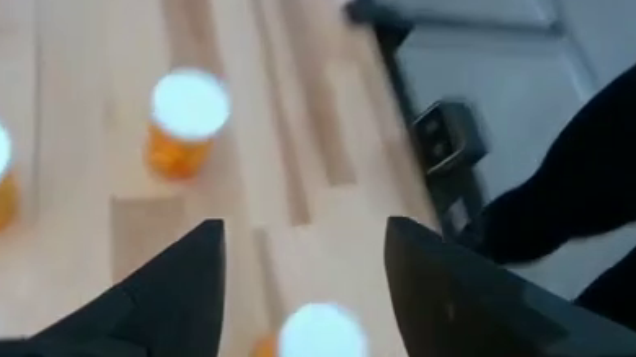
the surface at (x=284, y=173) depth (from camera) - 38 cm
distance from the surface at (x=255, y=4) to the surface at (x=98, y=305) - 41 cm
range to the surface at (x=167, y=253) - 9 cm
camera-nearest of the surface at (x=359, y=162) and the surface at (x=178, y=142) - The surface at (x=178, y=142)
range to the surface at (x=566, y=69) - 202 cm
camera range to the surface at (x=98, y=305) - 7 cm
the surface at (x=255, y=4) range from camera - 44 cm
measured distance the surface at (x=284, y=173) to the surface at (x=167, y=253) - 29 cm
